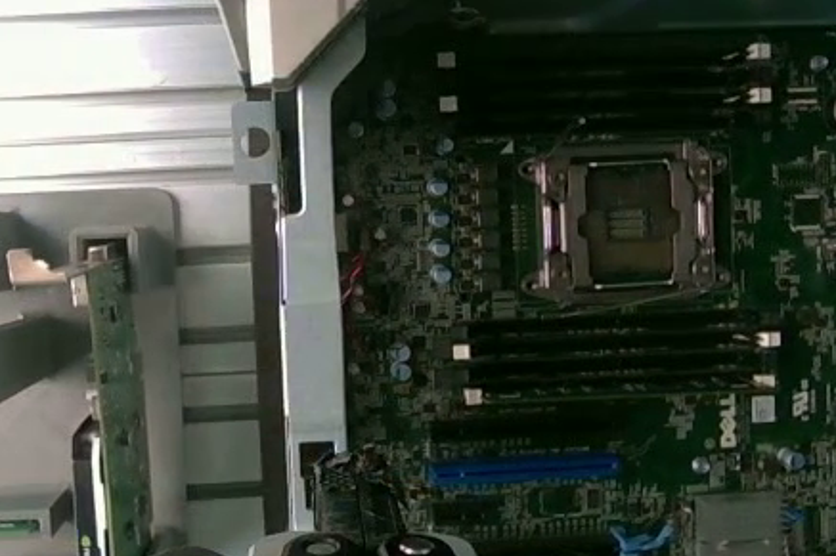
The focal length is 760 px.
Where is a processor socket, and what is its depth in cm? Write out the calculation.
Location: (624, 211)
Edge pixels: (540, 223), (712, 217)
Size in the image = sqrt((712 - 540)**2 + (223 - 217)**2) = 172 px
Actual size ~ 8.4 cm
Depth = focal length * actual size / size in the image = 760 * 8.4 / 172 = 37.1 cm
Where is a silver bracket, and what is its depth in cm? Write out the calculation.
Location: (255, 140)
Edge pixels: (255, 102), (255, 184)
Size in the image = 184 - 102 = 82 px
Actual size ~ 2.4 cm
Depth = focal length * actual size / size in the image = 760 * 2.4 / 82 = 22.2 cm
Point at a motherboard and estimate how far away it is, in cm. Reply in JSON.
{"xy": [620, 249], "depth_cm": 36.1}
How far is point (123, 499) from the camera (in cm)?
31.6
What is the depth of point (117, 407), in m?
0.31
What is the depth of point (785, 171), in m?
0.36
